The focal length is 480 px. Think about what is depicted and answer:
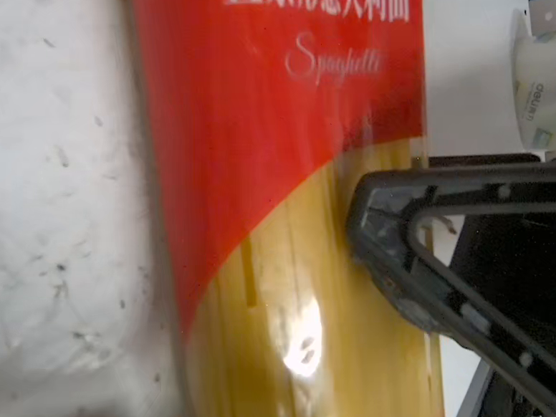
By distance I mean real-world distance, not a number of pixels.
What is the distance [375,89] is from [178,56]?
0.053 meters

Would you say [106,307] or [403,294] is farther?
[403,294]

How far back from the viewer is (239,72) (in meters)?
0.094

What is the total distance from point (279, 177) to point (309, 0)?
0.037 meters

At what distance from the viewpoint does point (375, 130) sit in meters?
0.124

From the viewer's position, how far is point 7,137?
0.082 meters

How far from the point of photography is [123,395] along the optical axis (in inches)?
3.97

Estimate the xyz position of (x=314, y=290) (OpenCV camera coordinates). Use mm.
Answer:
(8, 17, 107)

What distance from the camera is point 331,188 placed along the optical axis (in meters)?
0.110

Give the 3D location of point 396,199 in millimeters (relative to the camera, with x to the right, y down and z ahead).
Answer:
(27, -2, 109)

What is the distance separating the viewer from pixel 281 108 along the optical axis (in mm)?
99

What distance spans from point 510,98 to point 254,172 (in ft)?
1.262

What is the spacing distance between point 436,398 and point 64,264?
4.61 inches

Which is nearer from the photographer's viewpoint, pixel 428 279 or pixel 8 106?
pixel 8 106

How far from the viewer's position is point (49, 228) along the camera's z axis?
0.088m

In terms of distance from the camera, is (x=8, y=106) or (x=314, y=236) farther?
(x=314, y=236)

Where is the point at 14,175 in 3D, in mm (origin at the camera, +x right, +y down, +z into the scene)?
(-46, -6, 83)

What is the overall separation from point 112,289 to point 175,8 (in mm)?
54

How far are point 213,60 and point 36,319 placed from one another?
5.5 cm

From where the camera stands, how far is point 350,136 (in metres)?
0.116

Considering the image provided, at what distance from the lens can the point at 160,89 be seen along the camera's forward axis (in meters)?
0.098
